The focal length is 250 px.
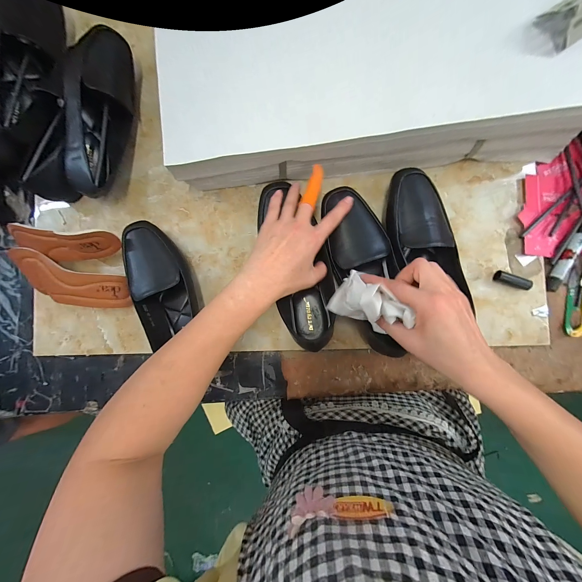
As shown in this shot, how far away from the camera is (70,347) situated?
42.6 centimetres

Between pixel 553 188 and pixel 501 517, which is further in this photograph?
pixel 553 188

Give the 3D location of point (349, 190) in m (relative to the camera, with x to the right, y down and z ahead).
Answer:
(0.082, -0.140, 0.354)

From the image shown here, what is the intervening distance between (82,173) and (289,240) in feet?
1.081

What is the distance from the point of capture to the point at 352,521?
0.169 m

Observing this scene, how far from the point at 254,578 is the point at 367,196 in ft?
1.408

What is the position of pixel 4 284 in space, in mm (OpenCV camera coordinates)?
(-514, -12, 457)

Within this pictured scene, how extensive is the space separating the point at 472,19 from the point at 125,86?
1.601ft

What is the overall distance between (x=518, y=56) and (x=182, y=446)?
1.434 metres

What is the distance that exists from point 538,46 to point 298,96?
0.281 meters

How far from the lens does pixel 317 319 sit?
365 millimetres

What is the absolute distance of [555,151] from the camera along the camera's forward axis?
36.8 cm

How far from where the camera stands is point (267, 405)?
0.466 m

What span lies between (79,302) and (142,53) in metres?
0.437

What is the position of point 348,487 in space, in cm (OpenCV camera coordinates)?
(4.5, 15.5, 20.0)

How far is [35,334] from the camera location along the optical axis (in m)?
0.430

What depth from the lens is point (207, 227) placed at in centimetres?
41.0

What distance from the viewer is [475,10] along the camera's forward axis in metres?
0.300

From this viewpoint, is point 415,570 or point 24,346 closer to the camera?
point 415,570

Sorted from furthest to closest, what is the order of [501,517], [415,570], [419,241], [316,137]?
[316,137], [419,241], [501,517], [415,570]

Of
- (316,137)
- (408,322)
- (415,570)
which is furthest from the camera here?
(316,137)

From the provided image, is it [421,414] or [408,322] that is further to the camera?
[421,414]

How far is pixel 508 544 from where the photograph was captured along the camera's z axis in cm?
16.8
